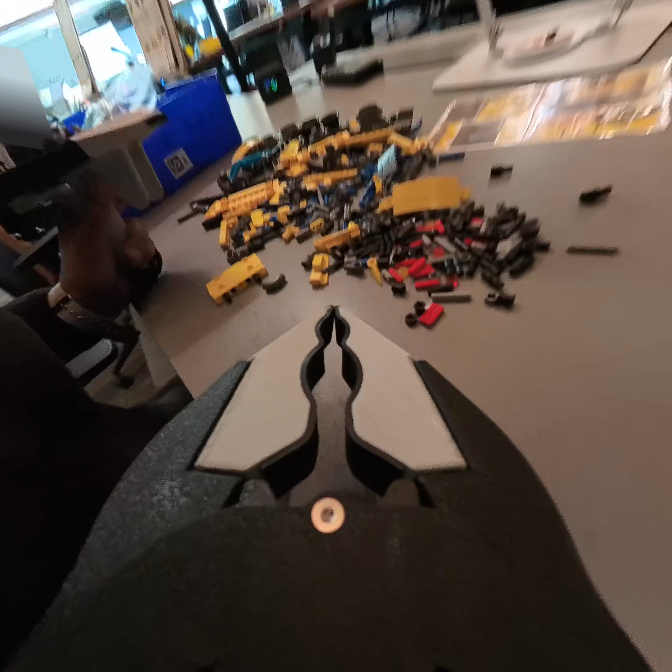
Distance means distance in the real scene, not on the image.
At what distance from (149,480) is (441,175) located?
1.030ft

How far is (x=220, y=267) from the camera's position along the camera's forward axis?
0.297 metres

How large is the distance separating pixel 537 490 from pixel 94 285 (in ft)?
1.139

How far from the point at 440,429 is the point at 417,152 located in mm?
315

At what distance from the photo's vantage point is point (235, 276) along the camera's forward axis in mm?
263

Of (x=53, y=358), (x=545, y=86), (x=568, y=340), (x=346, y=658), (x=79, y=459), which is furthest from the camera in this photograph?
(x=545, y=86)

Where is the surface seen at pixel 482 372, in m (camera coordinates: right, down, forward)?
(0.077, 0.019, 0.150)

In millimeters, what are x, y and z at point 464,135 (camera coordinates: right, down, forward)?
(136, -213, 300)

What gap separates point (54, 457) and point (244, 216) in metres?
0.287

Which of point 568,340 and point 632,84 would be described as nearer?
point 568,340

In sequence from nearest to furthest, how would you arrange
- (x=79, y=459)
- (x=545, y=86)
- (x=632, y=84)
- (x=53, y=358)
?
(x=79, y=459) < (x=53, y=358) < (x=632, y=84) < (x=545, y=86)

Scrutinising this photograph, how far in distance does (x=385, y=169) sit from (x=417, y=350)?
0.208 m

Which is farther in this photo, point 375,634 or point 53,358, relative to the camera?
point 53,358

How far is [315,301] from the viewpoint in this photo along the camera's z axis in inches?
8.71

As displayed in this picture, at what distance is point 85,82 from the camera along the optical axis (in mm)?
1681

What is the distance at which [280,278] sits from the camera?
0.796 ft

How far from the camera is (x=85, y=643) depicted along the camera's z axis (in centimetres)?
3.9

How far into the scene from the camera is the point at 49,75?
12.911 ft

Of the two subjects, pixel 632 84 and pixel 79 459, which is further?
pixel 632 84

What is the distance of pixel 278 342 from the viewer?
0.106 metres

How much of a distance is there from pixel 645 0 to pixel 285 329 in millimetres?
613

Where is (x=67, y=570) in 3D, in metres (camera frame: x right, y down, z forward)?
(-0.149, 0.130, 0.157)

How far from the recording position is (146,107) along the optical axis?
419mm
